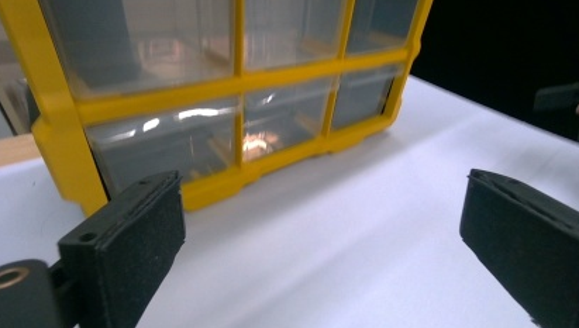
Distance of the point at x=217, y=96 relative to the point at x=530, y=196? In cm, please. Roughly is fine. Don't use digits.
twenty-two centimetres

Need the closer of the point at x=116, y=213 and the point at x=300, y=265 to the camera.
the point at x=116, y=213

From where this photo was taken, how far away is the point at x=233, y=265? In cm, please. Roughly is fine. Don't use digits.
twenty-five centimetres

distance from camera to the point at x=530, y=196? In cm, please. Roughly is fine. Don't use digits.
seven centimetres

